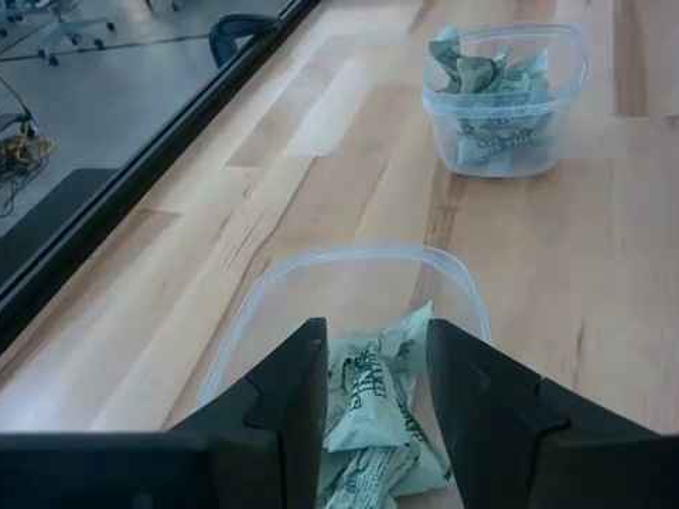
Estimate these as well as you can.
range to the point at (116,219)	13 in
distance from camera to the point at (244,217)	12 in
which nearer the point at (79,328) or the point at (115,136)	the point at (79,328)
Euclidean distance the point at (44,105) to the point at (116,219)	131 in
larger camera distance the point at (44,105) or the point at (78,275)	the point at (44,105)
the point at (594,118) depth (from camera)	11 in
